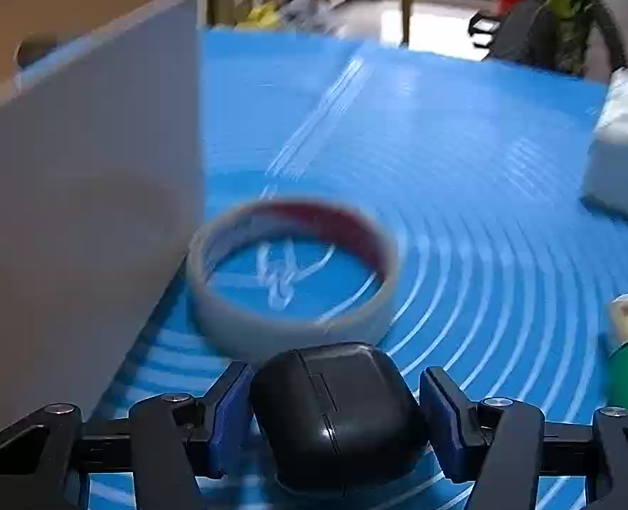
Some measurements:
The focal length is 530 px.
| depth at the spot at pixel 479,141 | 32.8 cm |
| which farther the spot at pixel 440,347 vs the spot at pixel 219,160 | the spot at pixel 219,160 |
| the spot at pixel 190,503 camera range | 6.4 cm |
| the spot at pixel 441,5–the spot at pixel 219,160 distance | 282.3 cm |
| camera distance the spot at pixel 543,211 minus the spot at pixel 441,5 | -240.9 cm |
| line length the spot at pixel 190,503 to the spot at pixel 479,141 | 31.0 cm |
